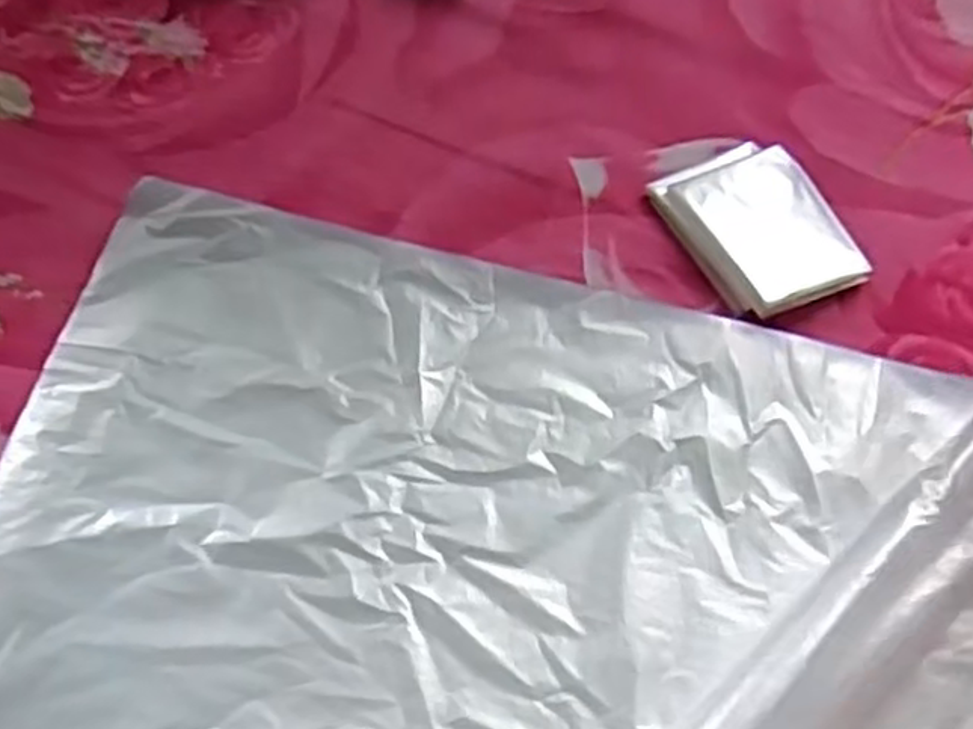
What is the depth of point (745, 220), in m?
0.46
